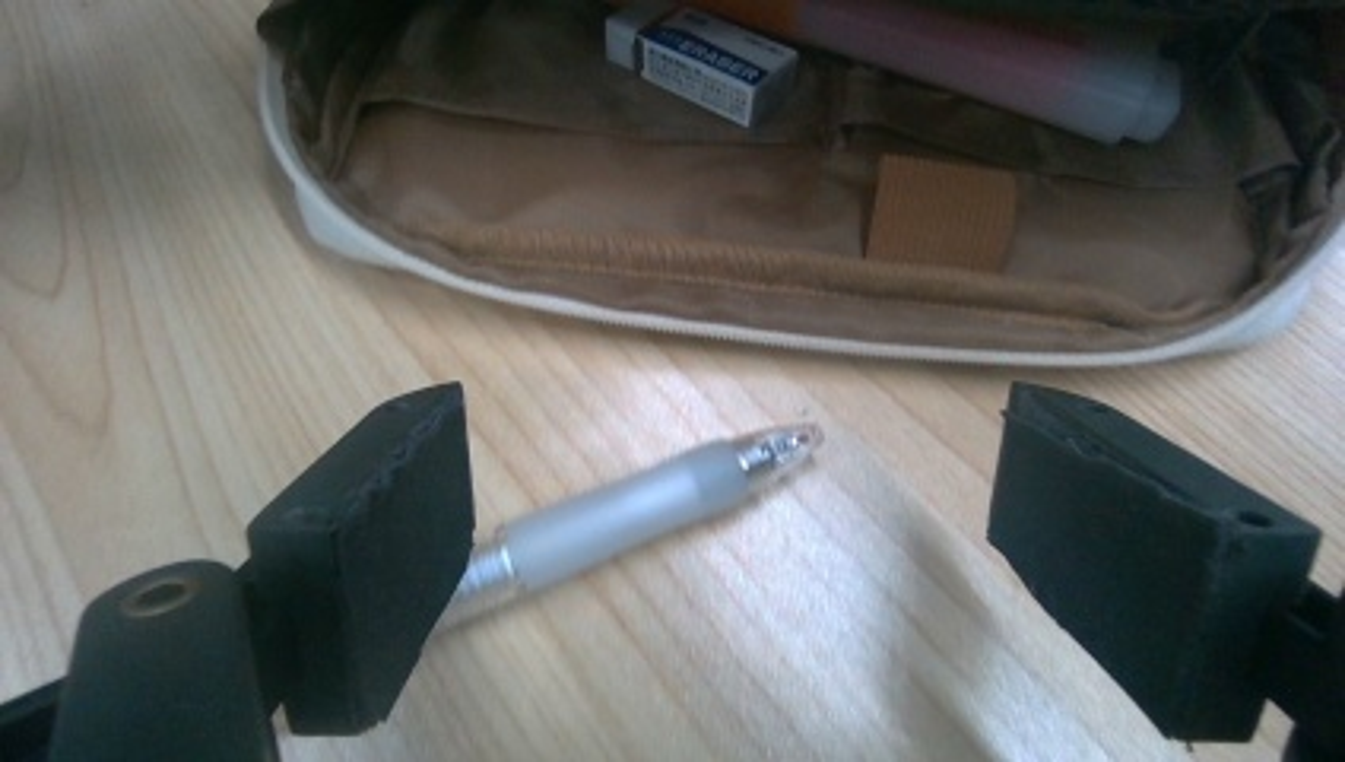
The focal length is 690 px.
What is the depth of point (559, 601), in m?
0.110
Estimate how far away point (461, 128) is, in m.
0.150
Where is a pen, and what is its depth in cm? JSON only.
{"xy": [547, 547], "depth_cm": 10.9}
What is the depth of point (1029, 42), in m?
0.136
